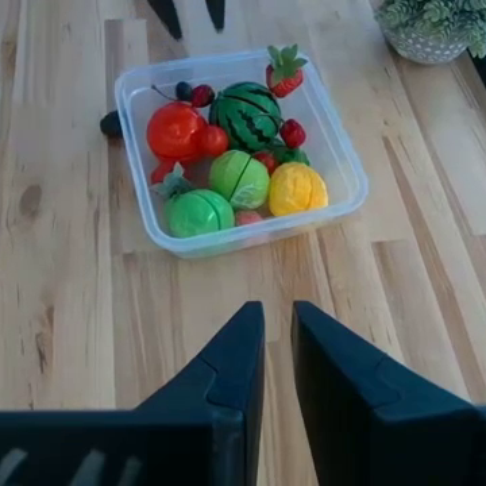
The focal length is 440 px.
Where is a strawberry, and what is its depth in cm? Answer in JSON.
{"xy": [285, 66], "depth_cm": 38.6}
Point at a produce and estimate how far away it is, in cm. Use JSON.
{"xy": [297, 188], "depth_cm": 37.2}
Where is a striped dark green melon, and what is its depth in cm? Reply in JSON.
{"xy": [243, 103], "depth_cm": 37.9}
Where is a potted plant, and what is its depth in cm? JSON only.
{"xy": [432, 27], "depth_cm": 43.5}
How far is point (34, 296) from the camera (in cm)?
35.7
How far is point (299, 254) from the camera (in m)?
0.40
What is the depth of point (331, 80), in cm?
49.8
